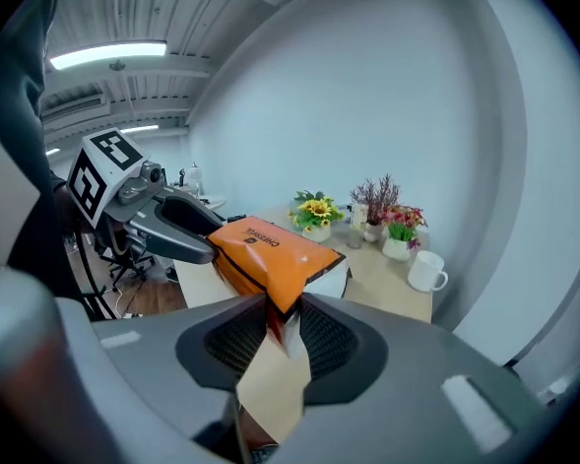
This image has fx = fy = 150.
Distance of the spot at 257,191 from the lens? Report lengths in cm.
177.5
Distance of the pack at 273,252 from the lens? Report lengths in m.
0.126
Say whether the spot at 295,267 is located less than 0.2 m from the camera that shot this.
yes
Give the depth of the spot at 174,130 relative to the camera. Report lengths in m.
3.212
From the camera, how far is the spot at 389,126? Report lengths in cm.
63.4
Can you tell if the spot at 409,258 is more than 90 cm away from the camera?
no
